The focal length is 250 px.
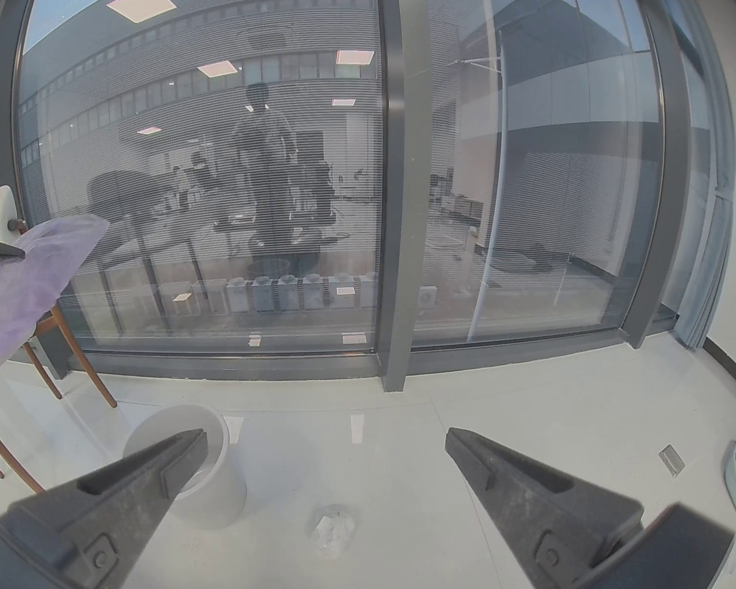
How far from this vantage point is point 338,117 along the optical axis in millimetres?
597

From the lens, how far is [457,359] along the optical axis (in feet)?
2.957

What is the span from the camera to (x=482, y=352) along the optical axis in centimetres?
91.1

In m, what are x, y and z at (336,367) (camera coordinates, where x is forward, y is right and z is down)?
(0.841, -0.104, 0.249)

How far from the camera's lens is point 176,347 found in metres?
0.811

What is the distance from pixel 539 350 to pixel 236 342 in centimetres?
120.1

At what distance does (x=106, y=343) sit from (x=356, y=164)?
126.7 cm

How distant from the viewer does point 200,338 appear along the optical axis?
32.47 inches

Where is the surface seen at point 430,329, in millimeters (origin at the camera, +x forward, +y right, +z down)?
(928, 230, 125)

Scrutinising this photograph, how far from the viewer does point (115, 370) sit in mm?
710

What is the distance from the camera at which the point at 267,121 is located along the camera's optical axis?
0.571m

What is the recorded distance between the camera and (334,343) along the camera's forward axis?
0.894 meters

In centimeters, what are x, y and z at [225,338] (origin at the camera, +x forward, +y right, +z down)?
(83.7, -52.5, 16.1)

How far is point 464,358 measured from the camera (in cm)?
90.5
